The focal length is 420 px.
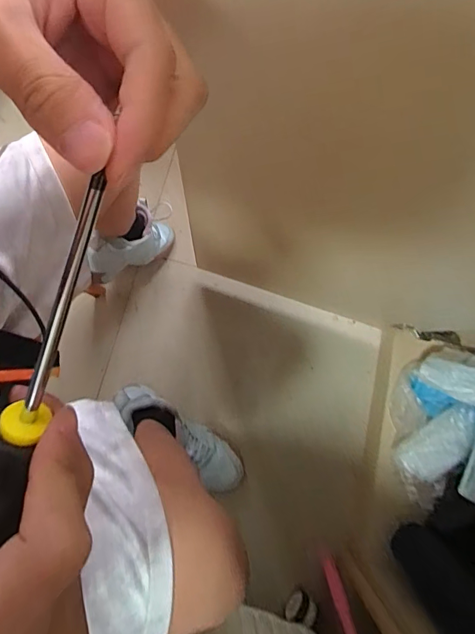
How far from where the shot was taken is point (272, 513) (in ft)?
3.06

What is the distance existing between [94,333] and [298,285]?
45.1cm

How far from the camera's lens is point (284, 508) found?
0.93m

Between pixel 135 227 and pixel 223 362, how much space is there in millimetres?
370

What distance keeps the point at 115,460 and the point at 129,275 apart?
0.54 m

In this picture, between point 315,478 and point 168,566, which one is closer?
point 168,566

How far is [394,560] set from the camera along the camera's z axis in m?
0.87

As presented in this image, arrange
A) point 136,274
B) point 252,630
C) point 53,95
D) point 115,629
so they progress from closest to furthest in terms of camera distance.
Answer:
point 53,95
point 115,629
point 252,630
point 136,274

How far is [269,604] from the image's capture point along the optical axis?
0.90 meters

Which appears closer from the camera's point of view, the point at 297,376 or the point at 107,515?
the point at 107,515

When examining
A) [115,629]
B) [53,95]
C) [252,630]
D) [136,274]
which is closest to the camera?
[53,95]

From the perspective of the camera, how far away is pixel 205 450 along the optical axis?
0.88 meters

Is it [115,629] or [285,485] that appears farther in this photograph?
[285,485]

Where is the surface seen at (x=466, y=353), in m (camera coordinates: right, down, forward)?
(0.411, 0.036, 0.887)

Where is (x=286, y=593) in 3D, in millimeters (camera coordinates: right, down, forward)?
(67, 431, 916)

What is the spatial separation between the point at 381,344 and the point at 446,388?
0.469 feet

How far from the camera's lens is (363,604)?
2.859 ft

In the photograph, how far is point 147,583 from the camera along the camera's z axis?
1.453 ft

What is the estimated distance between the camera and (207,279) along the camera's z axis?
0.95 metres

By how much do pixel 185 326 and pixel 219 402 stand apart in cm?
17.0

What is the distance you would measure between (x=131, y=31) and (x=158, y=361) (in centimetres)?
90.2

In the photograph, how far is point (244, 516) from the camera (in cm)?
93.7

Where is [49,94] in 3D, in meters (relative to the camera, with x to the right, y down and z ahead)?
(-0.052, -0.061, 0.098)
